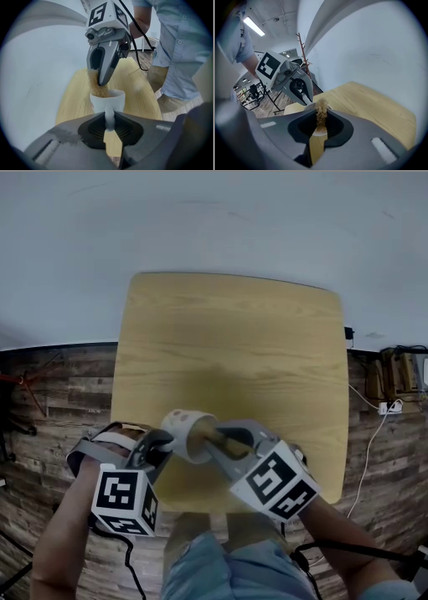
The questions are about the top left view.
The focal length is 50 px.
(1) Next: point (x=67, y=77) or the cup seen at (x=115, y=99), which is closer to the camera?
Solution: the cup seen at (x=115, y=99)
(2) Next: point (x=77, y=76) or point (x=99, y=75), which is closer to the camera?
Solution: point (x=99, y=75)
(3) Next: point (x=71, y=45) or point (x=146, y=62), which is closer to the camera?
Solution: point (x=71, y=45)
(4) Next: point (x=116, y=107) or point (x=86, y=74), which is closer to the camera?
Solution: point (x=116, y=107)
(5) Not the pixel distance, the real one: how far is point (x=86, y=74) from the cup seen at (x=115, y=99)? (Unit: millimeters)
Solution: 370 mm
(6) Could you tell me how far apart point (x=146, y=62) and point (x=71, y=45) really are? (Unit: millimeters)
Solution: 1833 mm
